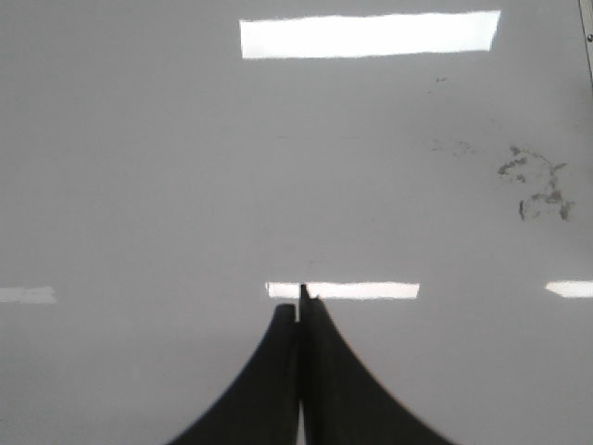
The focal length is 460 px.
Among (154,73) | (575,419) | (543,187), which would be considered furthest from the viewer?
(154,73)

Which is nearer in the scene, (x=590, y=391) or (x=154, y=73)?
(x=590, y=391)

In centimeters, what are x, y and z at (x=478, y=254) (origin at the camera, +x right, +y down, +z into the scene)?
(13.9, 3.2, 34.5)

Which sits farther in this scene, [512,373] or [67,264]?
[67,264]

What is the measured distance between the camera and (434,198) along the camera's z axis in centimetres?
35.4

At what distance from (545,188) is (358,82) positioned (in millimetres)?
168

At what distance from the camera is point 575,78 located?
1.230ft

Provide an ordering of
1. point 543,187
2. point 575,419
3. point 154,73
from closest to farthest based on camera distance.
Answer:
point 575,419 < point 543,187 < point 154,73

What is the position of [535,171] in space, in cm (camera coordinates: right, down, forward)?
(18.8, -3.2, 35.8)

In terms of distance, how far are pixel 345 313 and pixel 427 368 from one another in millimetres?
69

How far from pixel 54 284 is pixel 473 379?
313 mm

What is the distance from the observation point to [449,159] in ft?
1.19

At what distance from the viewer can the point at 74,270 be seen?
34.7 centimetres

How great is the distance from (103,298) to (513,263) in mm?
307

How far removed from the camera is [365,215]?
35.2 centimetres

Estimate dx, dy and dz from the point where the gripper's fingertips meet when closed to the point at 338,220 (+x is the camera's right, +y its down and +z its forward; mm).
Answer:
(32, -26, 235)

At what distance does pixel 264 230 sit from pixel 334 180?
67 millimetres

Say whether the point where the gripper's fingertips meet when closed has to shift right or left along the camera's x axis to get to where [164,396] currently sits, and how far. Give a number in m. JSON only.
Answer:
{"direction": "left", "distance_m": 0.095}

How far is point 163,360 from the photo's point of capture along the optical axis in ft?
1.09

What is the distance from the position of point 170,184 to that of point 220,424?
31.1 centimetres

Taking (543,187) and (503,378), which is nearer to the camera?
(503,378)

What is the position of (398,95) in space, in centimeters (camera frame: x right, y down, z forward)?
(8.6, -9.5, 37.3)

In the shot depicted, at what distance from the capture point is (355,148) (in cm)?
36.4

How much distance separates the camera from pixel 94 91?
0.38 metres

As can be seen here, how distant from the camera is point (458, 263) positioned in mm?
343

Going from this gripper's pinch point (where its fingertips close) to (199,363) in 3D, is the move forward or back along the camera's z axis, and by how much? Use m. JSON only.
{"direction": "forward", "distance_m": 0.214}

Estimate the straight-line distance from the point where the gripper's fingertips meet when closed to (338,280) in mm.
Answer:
228
